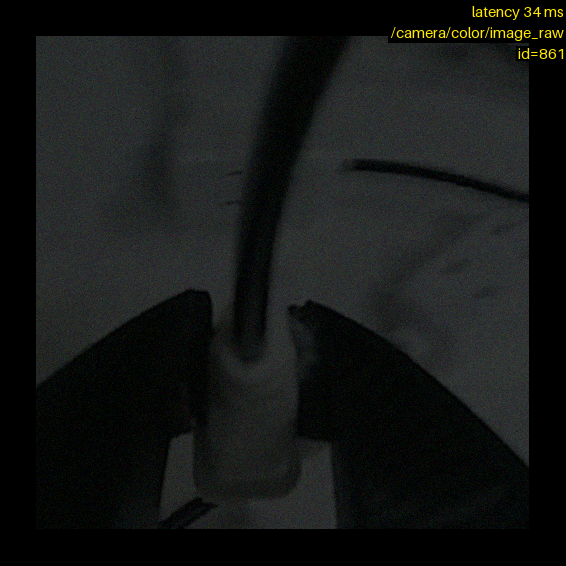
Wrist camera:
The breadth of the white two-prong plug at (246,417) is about 1.2 cm.
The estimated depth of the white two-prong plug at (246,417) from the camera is 12.2 cm.
